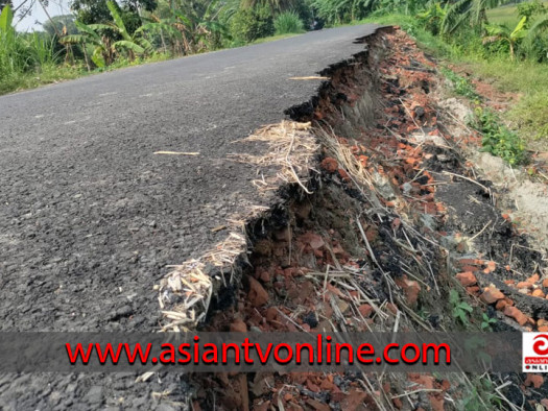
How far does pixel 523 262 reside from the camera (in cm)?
368

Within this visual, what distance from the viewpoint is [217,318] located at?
1.35m

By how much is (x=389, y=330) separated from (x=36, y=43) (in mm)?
8999

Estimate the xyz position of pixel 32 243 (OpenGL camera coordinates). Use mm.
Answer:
(-799, -126, -1660)

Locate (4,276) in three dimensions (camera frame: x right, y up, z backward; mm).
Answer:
(-790, -210, -1474)

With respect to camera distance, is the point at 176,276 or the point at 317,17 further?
the point at 317,17

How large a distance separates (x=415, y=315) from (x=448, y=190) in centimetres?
224

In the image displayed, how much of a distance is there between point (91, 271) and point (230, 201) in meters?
0.59

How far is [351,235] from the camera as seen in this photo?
2353mm

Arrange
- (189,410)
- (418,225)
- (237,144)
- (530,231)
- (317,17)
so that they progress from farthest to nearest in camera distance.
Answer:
(317,17) → (530,231) → (418,225) → (237,144) → (189,410)

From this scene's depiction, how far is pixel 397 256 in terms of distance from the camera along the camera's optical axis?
249 centimetres

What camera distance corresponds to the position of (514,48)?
11196 mm

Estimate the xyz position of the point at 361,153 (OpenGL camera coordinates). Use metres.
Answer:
(0.64, 0.38, -3.52)

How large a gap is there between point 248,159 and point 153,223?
2.36 feet

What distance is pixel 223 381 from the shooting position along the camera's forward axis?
1230mm

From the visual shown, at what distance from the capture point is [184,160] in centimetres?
234

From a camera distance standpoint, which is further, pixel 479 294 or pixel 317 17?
pixel 317 17

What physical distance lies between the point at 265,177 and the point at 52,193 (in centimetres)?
89

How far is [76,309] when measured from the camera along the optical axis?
4.26 feet

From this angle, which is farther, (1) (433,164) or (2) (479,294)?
(1) (433,164)

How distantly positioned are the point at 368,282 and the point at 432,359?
1.42 feet

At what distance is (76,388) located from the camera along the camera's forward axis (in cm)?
106

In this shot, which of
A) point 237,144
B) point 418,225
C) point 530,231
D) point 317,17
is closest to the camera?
point 237,144
